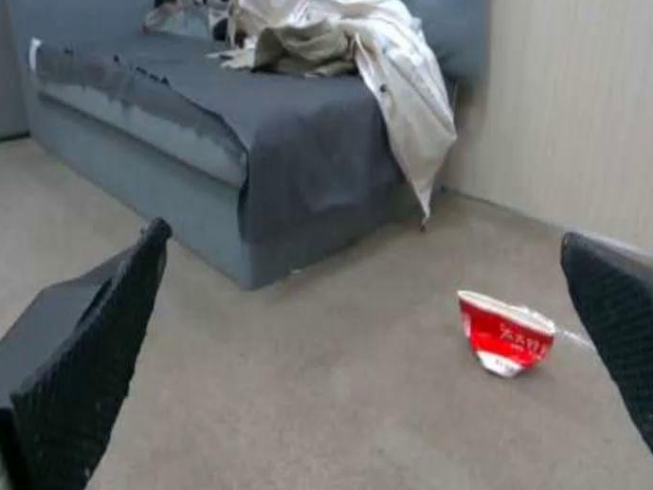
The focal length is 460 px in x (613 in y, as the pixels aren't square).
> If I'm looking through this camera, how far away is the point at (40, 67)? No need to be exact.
Approximately 5 feet.
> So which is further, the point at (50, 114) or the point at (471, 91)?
That's the point at (50, 114).
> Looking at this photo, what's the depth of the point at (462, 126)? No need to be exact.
Looks like 4 feet.
